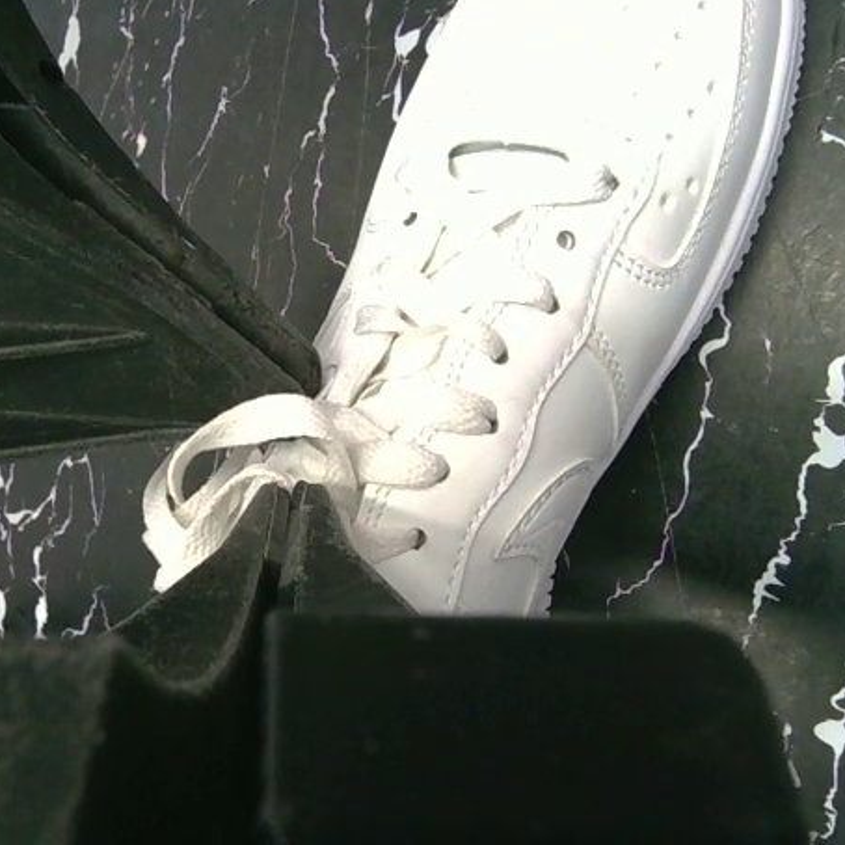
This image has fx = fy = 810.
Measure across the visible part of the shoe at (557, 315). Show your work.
Real size ≈ 7.6 cm
Endpoints: (366, 209), (664, 375)
Apparent size = √((664 − 366)² + (375 − 209)²) = 341 px
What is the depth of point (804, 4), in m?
0.194
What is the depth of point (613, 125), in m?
0.159
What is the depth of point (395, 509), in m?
0.149
